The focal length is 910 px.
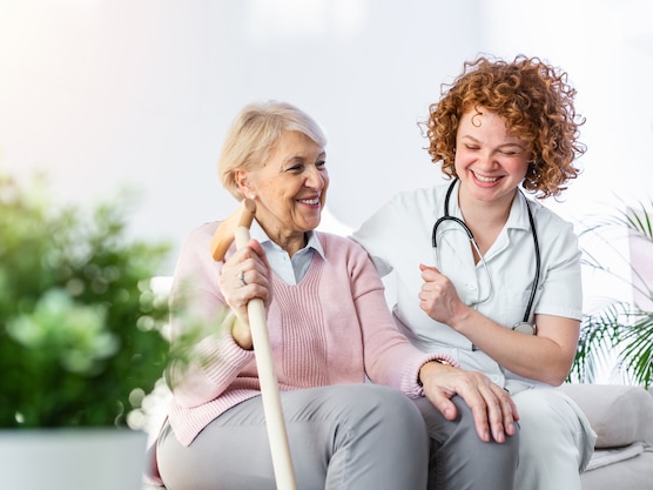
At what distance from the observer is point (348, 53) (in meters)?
4.13

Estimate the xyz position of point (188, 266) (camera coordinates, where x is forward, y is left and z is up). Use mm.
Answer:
(1797, 273, -42)

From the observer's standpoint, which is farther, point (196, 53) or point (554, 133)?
point (196, 53)

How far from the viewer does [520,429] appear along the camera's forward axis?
1765 mm

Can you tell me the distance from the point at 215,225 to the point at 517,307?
689mm

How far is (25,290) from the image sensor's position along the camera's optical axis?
1.81ft

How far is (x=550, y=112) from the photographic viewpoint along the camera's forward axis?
6.87ft

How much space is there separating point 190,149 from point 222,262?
5.39 ft

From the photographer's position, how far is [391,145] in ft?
14.1

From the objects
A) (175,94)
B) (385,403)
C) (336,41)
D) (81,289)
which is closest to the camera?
(81,289)

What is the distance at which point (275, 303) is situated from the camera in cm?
180

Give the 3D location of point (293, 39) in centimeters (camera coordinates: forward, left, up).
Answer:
(385, 14, 87)

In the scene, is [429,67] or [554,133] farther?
[429,67]

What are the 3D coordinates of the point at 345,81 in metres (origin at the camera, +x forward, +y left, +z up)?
(4.08, -0.09, 0.73)

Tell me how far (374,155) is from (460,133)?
209 centimetres

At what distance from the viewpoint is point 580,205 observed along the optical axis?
4.56 meters

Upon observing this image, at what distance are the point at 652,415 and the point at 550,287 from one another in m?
1.16

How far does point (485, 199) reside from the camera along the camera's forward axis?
2040 millimetres

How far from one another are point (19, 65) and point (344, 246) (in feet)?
4.92

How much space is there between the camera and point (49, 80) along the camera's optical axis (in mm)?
2970

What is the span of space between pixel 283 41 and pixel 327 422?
258 cm

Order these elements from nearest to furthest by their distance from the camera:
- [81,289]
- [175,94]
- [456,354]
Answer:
1. [81,289]
2. [456,354]
3. [175,94]

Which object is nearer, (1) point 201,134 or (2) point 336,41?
(1) point 201,134
